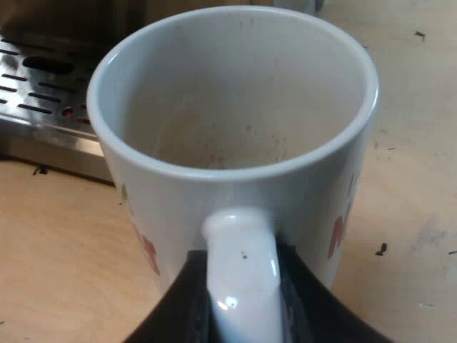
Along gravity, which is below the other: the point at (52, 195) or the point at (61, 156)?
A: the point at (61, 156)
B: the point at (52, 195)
B

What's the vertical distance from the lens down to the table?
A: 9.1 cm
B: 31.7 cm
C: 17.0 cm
B

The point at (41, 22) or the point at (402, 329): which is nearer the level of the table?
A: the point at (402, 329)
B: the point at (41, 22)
A

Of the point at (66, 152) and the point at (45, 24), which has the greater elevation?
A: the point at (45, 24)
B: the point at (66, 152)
A

